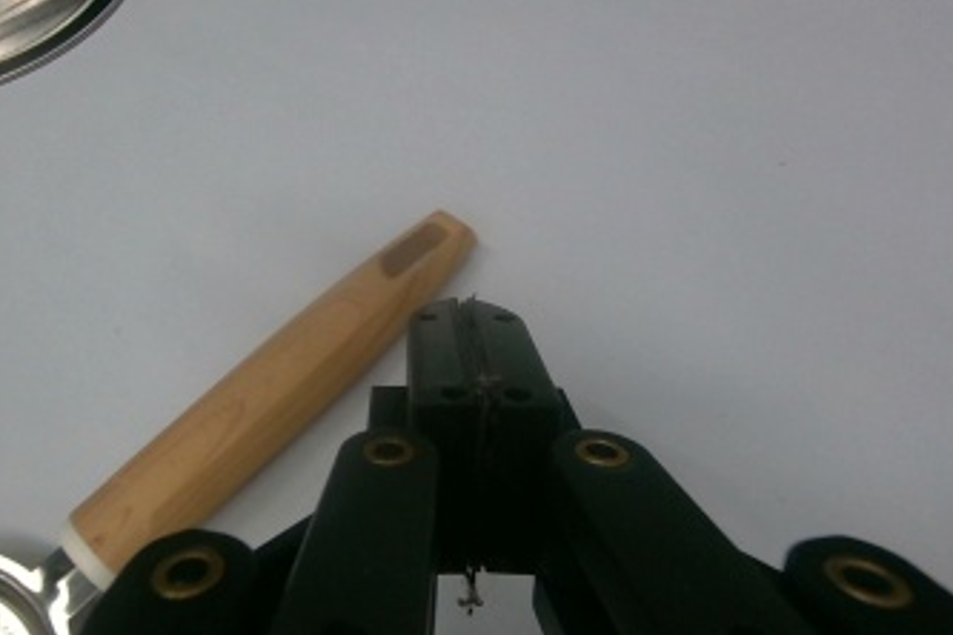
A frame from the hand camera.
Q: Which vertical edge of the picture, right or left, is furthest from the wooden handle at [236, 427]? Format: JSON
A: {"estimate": "right"}
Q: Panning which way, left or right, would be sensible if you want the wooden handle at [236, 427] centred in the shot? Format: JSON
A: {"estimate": "left"}
